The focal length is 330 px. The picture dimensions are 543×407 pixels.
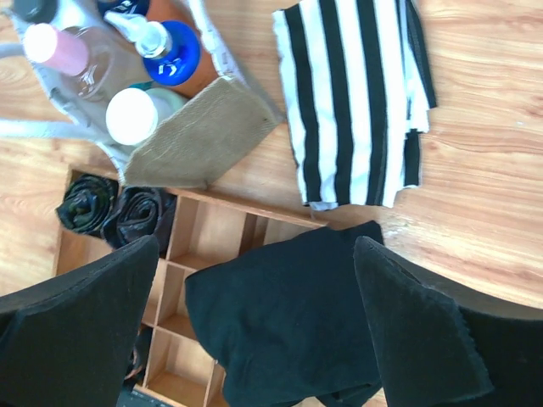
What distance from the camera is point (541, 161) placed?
0.325 metres

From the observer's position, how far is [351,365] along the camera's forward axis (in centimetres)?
29.9

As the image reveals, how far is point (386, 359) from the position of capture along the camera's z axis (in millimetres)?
111

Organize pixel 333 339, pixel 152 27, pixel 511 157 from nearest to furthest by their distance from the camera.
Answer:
pixel 152 27
pixel 333 339
pixel 511 157

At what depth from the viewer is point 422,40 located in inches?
13.30

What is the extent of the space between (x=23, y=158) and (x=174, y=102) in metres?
0.383

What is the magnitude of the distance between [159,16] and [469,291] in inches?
13.67

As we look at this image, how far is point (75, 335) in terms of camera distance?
3.40 inches

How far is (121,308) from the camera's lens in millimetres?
113

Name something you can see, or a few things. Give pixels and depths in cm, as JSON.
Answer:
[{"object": "black cloth", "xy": [280, 322], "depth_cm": 30.2}, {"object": "brown side panel", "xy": [199, 140], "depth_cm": 31.2}]

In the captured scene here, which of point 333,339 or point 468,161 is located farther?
point 468,161

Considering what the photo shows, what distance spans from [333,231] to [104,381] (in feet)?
0.852

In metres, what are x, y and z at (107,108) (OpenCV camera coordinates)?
(-0.150, -0.086, 0.303)

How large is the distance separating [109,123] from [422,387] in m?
0.285

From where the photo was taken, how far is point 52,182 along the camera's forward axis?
0.502 meters

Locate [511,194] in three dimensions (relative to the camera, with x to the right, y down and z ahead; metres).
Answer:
(0.248, -0.007, 0.334)

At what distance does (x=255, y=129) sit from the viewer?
0.368 m

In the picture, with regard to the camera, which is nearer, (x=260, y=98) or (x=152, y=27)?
(x=152, y=27)
